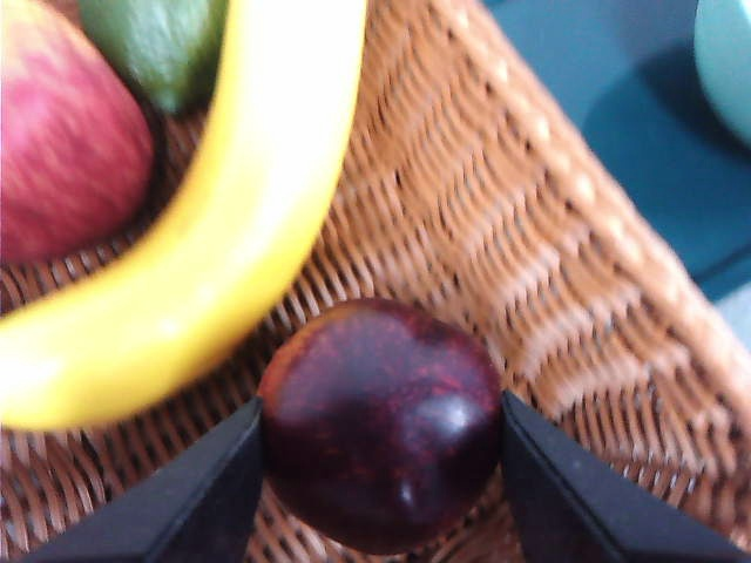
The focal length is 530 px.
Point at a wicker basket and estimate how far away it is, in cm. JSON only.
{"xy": [563, 294], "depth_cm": 15.0}
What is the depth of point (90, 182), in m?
0.14
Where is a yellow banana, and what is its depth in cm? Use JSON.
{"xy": [236, 235], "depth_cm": 14.2}
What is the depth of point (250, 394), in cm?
17.2
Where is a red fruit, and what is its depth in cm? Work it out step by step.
Position in the image: (65, 130)
Endpoints: (76, 26), (76, 249)
Apparent size = 249 - 26 = 223 px
True size ≈ 6.0 cm
Distance from the camera = focal length * true size / apparent size = 530 * 6.0 / 223 = 14.3 cm
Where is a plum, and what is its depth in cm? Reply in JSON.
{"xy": [381, 424], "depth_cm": 10.1}
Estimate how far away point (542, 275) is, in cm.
15.4
